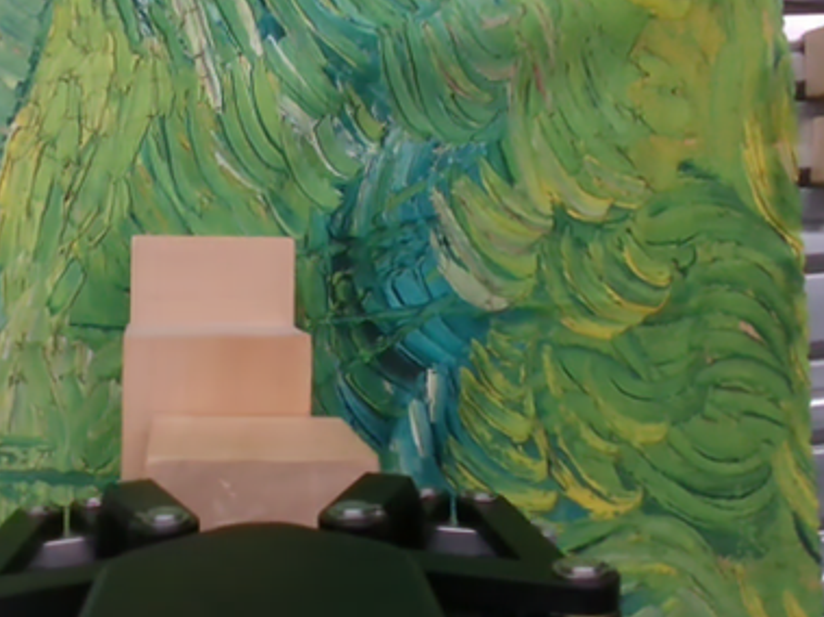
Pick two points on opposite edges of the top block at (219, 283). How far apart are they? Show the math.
Actual size ≈ 5.9 cm
Edge pixels: (131, 283), (294, 283)
Apparent size = 294 − 131 = 163 px
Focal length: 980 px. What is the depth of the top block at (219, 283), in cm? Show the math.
Depth = focal length × actual size ÷ apparent size = 980 × 5.9 ÷ 163 = 35.5 cm
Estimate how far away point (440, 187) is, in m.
0.430
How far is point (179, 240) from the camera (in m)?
0.358
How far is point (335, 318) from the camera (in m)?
0.422
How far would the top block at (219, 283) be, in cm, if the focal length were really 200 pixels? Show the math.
Depth = focal length × actual size ÷ apparent size = 200 × 5.9 ÷ 163 = 7.2 cm
